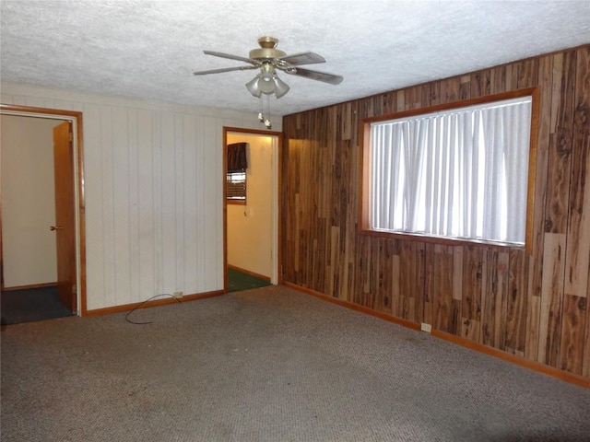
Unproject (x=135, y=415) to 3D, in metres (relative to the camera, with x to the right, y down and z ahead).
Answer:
(-0.97, 1.19, 2.40)

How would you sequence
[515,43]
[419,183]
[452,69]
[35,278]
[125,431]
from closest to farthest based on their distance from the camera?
[125,431], [515,43], [452,69], [419,183], [35,278]

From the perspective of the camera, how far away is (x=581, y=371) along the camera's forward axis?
9.21ft

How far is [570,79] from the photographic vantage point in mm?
2781

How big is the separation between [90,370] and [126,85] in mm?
2569

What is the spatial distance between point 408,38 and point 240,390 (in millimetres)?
2617

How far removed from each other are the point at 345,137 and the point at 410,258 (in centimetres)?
159

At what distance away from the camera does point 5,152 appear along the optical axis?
5250mm

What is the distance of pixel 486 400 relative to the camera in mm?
2617

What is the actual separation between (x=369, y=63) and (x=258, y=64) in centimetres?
108

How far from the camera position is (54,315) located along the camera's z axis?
4324 mm

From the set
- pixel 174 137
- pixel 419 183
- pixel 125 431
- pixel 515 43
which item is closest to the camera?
pixel 125 431

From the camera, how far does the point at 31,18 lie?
2.31 meters

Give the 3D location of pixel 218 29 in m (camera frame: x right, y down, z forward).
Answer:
(-0.47, -1.18, 2.45)

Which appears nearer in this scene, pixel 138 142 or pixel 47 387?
pixel 47 387

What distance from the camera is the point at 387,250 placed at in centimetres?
414

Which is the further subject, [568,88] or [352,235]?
[352,235]

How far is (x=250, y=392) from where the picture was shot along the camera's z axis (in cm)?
269

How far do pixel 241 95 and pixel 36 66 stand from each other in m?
1.82

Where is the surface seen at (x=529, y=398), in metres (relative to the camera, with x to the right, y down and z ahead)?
(1.57, 1.19, 2.65)

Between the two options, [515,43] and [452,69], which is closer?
[515,43]

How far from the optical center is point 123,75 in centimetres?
346

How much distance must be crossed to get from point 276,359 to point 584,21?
308cm
